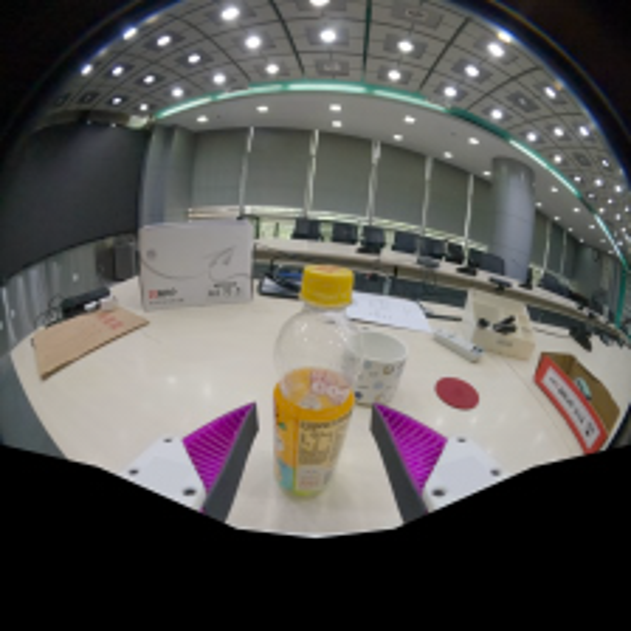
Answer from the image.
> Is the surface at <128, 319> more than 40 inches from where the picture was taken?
Nope
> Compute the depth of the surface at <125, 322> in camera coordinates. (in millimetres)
466 millimetres
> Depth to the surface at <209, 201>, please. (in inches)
180.0 inches
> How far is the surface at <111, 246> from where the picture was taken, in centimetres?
274.0 centimetres
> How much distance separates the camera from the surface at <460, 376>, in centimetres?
41.5 centimetres
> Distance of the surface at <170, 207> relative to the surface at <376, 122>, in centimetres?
417.6 centimetres
